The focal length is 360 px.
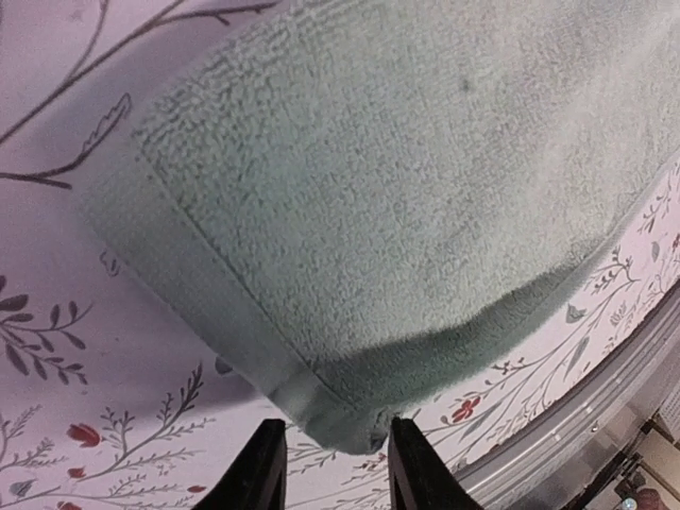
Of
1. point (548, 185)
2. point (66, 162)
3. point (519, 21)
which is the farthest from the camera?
point (548, 185)

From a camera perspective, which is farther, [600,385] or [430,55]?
[600,385]

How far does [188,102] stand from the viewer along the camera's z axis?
0.068 meters

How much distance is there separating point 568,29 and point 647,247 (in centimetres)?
16.7

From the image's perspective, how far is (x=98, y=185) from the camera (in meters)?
0.067

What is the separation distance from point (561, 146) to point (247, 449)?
136 millimetres

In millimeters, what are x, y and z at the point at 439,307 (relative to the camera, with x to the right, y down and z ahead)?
(33, 19, 114)

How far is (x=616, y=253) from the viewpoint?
0.158 meters

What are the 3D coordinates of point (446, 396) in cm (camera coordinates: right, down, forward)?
(4.7, 6.2, 14.1)

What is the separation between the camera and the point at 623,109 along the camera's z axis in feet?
0.380

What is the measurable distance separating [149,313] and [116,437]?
0.052 metres

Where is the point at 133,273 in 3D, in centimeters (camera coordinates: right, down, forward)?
(-4.9, 0.6, 7.7)

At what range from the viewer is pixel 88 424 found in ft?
0.284

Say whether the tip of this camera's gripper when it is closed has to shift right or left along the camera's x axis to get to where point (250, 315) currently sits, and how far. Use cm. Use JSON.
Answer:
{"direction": "left", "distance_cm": 2.3}

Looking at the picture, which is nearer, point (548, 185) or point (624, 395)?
point (548, 185)

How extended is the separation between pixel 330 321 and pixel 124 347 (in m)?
0.058

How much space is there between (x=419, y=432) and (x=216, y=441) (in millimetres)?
69

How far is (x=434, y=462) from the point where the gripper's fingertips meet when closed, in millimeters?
33

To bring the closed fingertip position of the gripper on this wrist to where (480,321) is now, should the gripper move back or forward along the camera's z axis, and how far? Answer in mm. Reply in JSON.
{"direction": "forward", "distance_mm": 31}

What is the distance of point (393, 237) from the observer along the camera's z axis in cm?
9.8

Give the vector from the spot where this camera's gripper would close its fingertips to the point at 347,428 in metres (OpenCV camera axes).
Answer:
(0.004, 0.014, 0.028)

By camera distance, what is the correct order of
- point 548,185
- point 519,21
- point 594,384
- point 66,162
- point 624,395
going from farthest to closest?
point 624,395 → point 594,384 → point 548,185 → point 519,21 → point 66,162

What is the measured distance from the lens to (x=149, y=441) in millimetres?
97

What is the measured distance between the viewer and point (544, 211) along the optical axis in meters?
0.117

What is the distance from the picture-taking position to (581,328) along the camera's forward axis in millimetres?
171

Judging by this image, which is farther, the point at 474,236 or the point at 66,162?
the point at 474,236

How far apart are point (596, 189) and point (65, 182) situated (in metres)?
0.182
